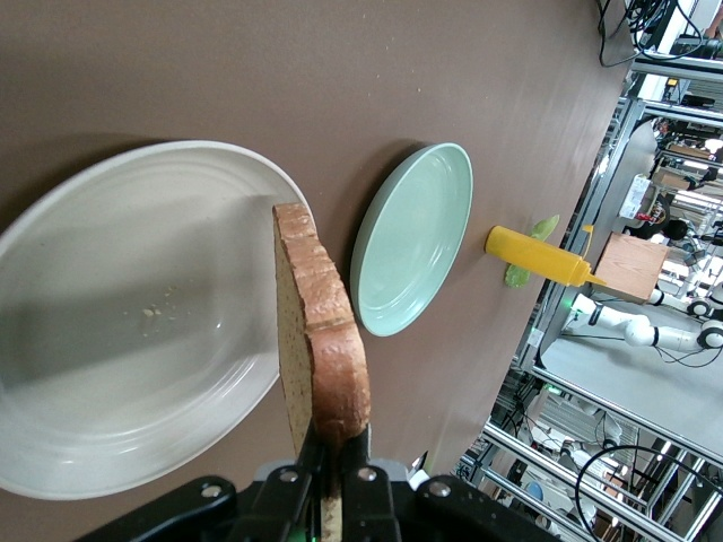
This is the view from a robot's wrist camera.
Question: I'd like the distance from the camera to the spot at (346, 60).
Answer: It's roughly 28.8cm from the lens.

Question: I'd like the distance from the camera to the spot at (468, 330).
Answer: It's roughly 82.2cm from the lens.

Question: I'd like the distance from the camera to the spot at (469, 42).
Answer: It's roughly 40.7cm from the lens.

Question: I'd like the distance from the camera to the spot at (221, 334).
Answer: It's roughly 28.3cm from the lens.

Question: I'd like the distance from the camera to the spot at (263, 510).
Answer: It's roughly 9.7cm from the lens.

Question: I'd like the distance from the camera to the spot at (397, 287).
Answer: It's roughly 47.5cm from the lens.

